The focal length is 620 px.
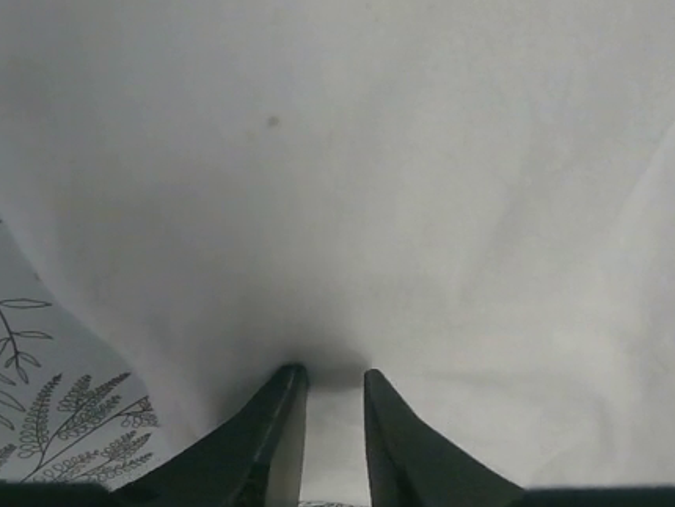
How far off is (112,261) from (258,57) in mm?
47

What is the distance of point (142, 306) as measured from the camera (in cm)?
12.5

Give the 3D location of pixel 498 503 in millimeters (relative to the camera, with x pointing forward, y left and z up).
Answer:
(33, -9, -14)

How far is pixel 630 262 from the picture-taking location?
0.154m

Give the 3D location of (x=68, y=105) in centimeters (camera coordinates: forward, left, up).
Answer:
(9.9, 4.3, 2.3)

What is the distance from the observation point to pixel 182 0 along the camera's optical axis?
0.095m

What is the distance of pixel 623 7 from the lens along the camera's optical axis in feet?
0.375

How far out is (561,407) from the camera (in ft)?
0.609

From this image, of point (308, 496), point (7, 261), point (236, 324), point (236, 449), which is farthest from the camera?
point (308, 496)

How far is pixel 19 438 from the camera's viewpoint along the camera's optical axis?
137mm

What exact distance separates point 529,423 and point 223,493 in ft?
0.459

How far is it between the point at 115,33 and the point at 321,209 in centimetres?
4.8

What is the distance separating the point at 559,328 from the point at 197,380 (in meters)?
0.095

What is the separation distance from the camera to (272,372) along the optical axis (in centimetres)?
14.5

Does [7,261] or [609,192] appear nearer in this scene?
[7,261]

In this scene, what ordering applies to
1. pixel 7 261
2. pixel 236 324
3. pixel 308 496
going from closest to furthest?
pixel 7 261
pixel 236 324
pixel 308 496

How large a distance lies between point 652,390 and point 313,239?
134mm

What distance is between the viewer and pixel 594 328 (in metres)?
0.166

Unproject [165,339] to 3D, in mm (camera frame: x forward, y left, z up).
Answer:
(131, 37, -19)

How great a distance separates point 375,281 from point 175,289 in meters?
0.043

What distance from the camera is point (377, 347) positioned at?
0.490ft
